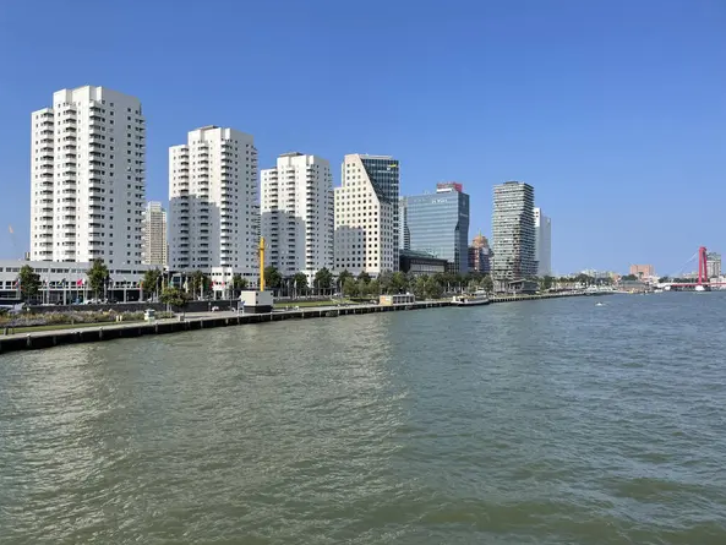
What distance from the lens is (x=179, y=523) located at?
14800mm

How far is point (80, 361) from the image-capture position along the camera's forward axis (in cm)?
4448

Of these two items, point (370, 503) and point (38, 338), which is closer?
point (370, 503)

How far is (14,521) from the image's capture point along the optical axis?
1514cm

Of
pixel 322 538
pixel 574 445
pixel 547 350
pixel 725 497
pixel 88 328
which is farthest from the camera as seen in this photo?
pixel 88 328

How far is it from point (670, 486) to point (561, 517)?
192 inches

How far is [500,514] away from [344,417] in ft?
38.6

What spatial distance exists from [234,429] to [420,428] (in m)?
8.21

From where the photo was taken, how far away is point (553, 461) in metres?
19.8

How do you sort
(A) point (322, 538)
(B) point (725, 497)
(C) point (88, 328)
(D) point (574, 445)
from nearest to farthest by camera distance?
(A) point (322, 538)
(B) point (725, 497)
(D) point (574, 445)
(C) point (88, 328)

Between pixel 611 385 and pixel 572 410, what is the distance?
868 centimetres

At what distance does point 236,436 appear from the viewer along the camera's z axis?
22745 millimetres

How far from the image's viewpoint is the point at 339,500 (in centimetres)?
1635

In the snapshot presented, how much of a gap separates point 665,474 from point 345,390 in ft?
59.7

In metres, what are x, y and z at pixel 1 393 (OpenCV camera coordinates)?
(-21.13, 7.10, 31.92)

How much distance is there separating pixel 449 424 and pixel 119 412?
16.2 metres

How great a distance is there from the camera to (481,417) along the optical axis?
26140 millimetres

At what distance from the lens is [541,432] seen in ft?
76.9

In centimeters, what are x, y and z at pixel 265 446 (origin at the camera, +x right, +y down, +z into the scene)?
(-385, 684, 2142)

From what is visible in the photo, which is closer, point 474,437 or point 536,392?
point 474,437

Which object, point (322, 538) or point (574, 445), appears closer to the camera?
point (322, 538)

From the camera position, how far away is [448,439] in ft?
74.0

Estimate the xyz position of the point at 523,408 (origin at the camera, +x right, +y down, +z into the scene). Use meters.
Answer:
(8.22, 6.98, 27.95)
